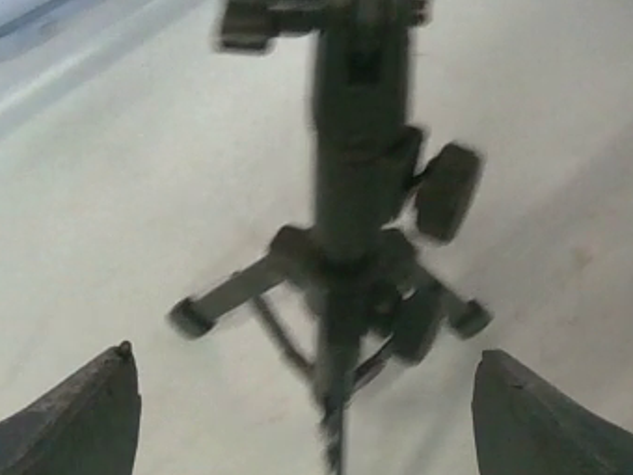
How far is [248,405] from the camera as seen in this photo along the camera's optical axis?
0.31 m

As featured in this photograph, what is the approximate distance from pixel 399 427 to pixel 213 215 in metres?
0.12

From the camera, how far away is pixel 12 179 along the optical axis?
36.6cm

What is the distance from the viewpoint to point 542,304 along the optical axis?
1.101 ft

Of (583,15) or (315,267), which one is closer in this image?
(315,267)

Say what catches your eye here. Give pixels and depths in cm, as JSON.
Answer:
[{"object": "black mic mount", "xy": [352, 202], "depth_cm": 17.7}]

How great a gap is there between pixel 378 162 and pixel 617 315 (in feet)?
0.69

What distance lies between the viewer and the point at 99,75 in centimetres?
40.4

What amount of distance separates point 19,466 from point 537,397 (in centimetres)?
7.0

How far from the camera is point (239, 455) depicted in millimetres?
297

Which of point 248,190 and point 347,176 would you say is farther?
point 248,190

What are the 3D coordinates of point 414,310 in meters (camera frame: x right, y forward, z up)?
(0.026, 0.216, -0.020)

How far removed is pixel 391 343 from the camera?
0.22 m

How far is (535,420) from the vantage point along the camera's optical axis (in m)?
0.11

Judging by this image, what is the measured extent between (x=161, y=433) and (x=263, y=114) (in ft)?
0.54

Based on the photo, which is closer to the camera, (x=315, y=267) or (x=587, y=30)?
(x=315, y=267)

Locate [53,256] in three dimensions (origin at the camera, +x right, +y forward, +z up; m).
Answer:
(-0.113, 0.344, -0.008)

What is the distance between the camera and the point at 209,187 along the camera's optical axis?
0.37 metres
